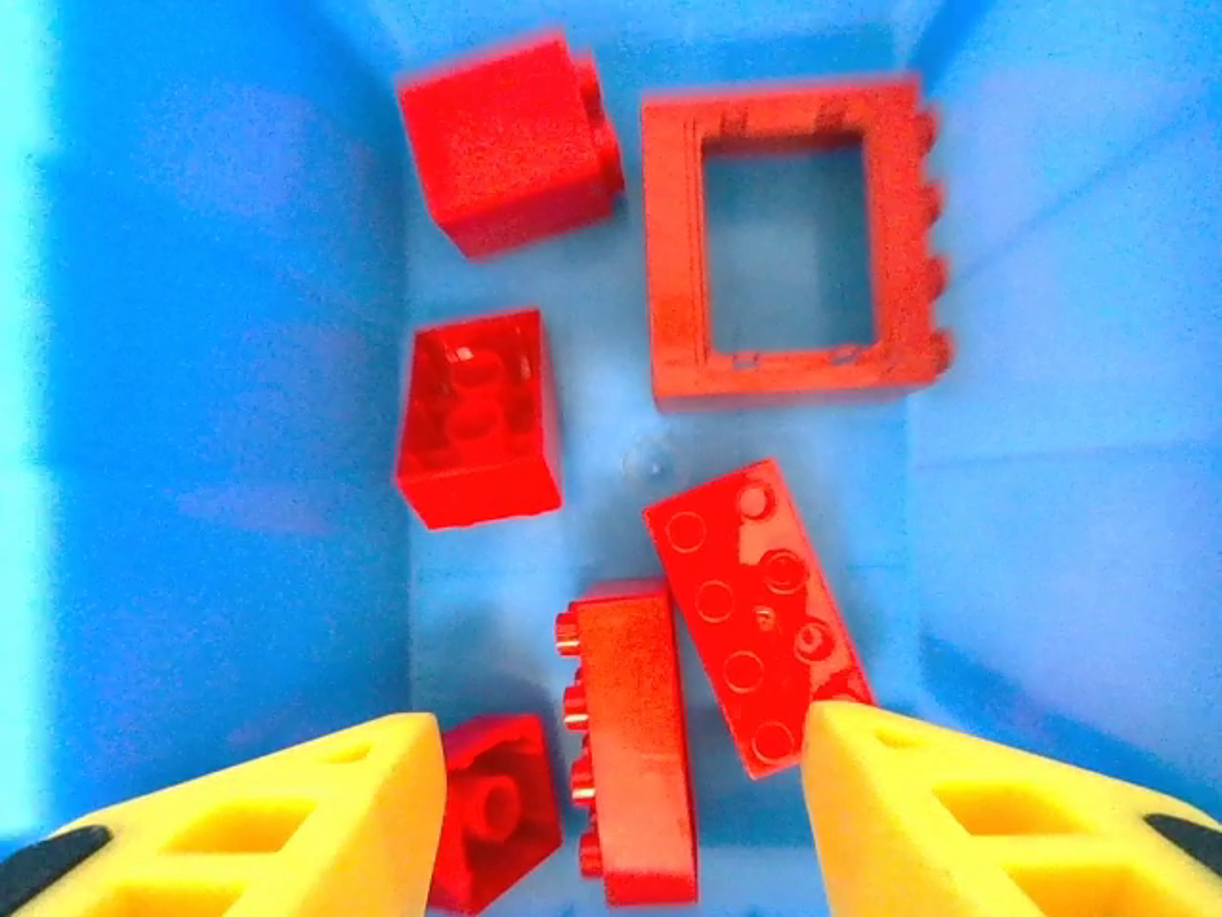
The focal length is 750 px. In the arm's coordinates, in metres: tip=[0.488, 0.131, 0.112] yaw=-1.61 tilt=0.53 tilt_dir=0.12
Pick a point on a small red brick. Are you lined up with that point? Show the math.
Small red brick: pixel (493, 828)
Spot straight below the gripper: (648, 654)
Error right in the picture ≈ -0.035 m
Error up in the picture ≈ -0.038 m
Picture right, in the arm's axes = (cos(yaw), sin(yaw)) = (cos(-1.61), sin(-1.61)) = (-0.039, -0.999)
Picture up, in the arm's axes = (-sin(yaw), cos(yaw)) = (0.999, -0.039)
Move = error right * picture right + error up * picture up = -0.035 * (-0.039, -0.999) + (-0.038) * (0.999, -0.039) = (-0.037, 0.036) m
New position = tip + move = (0.488, 0.131) + (-0.037, 0.036) = (0.451, 0.167) m
Distance to move = sqrt((-0.037)^2 + 0.036^2) = 0.052 m
Lined up (within 0.02 m)? 0.052 >= 0.02, so no
